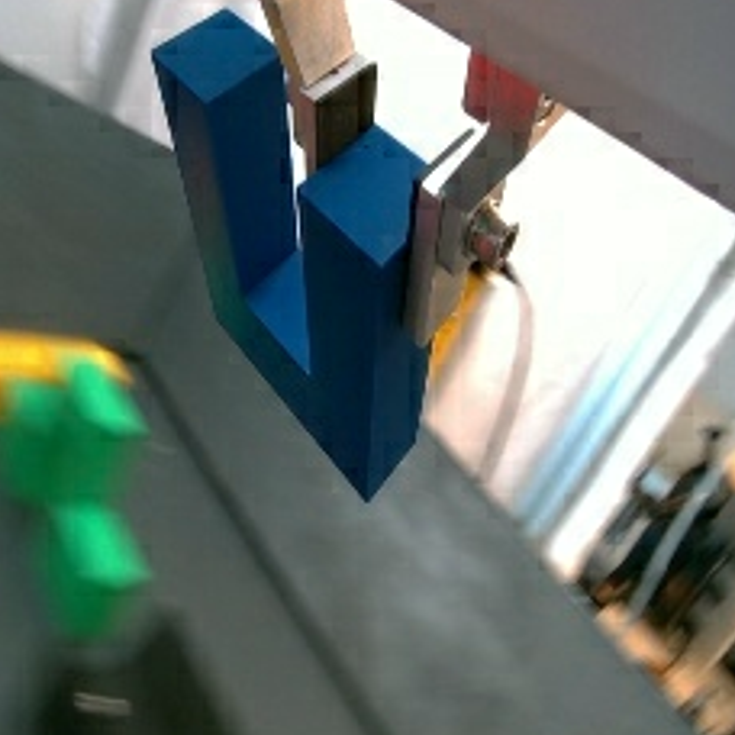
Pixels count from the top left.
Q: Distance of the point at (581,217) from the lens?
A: Approx. 0.588 metres.
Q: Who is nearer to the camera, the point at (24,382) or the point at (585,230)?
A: The point at (24,382).
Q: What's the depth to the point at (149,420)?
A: Approx. 0.528 metres.
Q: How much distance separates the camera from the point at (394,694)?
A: Approx. 0.444 metres.
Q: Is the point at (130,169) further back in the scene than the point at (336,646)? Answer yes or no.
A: Yes.
